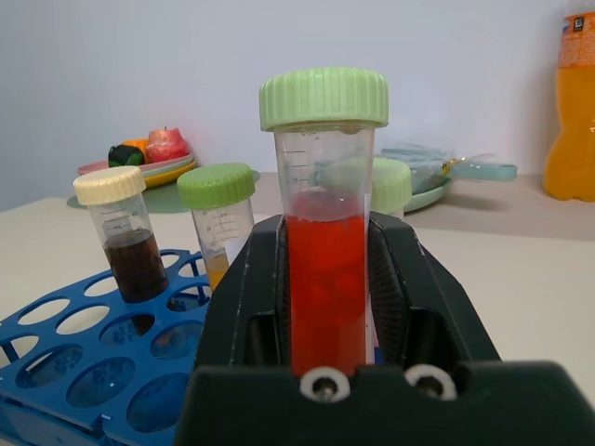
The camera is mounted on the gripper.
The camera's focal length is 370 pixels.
Can you tell if pixel (176, 373) is closer to the camera than pixel (484, 416)?
No.

Can you tell if pixel (383, 349) is closer to the camera than pixel (143, 291)?
Yes.

Can you tell if pixel (383, 260) is closer to the camera than pixel (364, 60)?
Yes.

Compute the norm of the vector from pixel (383, 260) to pixel (108, 329). Round it.
About 17cm.

How far does the camera sit from pixel (108, 329)? Round it.
About 19cm.

